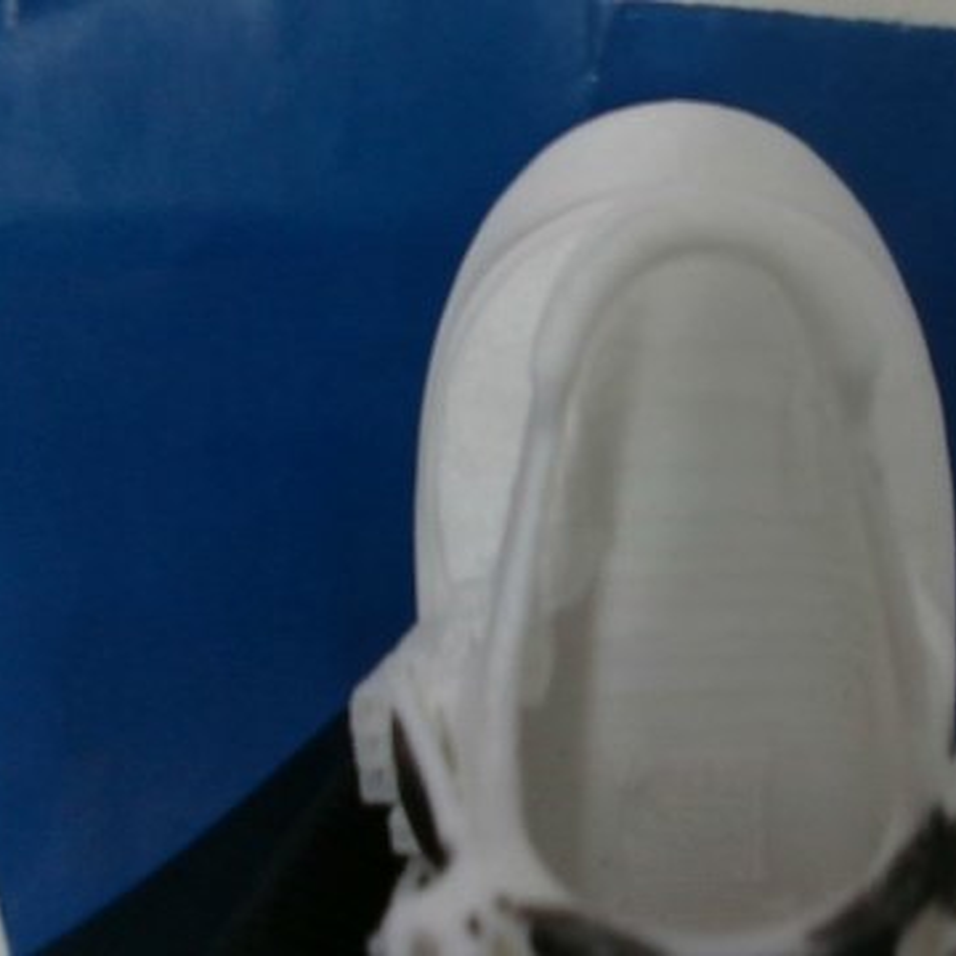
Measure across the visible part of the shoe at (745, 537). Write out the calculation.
Physical size: about 5.5 cm
Opposite edges: (417, 568), (951, 519)
Size in pixels = sqrt((951 - 417)^2 + (568 - 519)^2) = 536 px
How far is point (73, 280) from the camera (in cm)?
11.3
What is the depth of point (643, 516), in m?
0.111
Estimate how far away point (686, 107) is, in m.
0.111
